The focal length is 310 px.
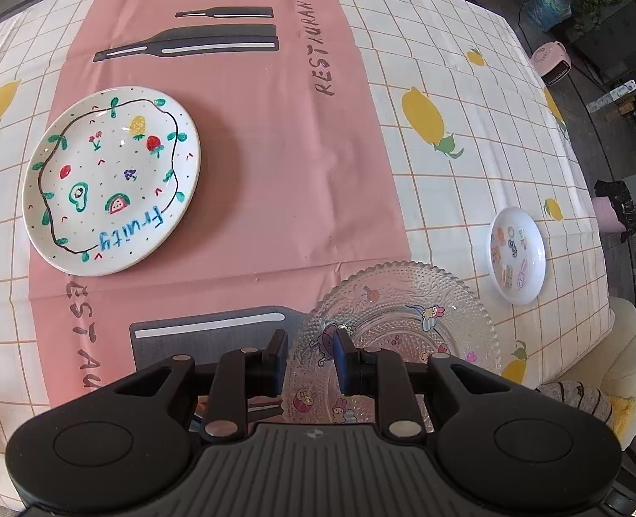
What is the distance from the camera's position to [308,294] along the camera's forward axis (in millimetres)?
212

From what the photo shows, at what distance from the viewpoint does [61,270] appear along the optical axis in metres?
0.156

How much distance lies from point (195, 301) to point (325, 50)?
24.9cm

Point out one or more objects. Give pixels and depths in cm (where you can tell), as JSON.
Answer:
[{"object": "lemon-print checked cloth", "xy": [460, 87], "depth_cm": 29.9}, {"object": "cushioned seat", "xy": [598, 360]}, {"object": "clear glass plate", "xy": [401, 327]}, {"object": "small white bowl", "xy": [518, 255], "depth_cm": 27.4}]

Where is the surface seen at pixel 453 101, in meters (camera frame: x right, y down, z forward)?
(0.149, -0.172, 0.290)

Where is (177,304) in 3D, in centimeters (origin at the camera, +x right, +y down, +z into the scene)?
(-9.1, 3.0, 18.7)

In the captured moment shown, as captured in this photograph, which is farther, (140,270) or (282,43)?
(282,43)

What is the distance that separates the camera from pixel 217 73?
0.218 m

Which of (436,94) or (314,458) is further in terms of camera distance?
(436,94)

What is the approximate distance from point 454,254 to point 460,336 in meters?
0.103

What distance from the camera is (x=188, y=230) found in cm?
19.6

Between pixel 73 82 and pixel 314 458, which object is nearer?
pixel 314 458

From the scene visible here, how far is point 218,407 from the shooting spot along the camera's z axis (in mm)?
67

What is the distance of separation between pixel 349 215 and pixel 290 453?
193 mm

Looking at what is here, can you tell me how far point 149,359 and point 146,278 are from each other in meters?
0.053

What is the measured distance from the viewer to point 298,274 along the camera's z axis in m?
0.213

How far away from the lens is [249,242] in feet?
0.678

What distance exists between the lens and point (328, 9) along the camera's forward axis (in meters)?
0.267
